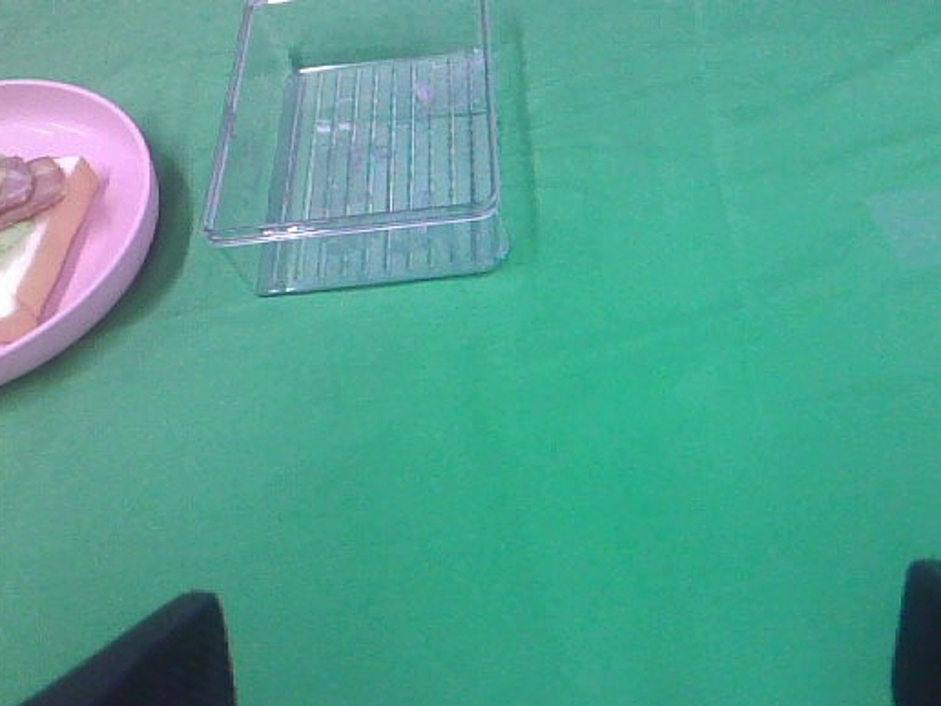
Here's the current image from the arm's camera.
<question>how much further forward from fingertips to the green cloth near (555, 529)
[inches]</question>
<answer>8.5 in</answer>
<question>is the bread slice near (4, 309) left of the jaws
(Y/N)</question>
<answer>Y</answer>
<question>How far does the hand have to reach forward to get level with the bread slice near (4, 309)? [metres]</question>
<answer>0.308 m</answer>
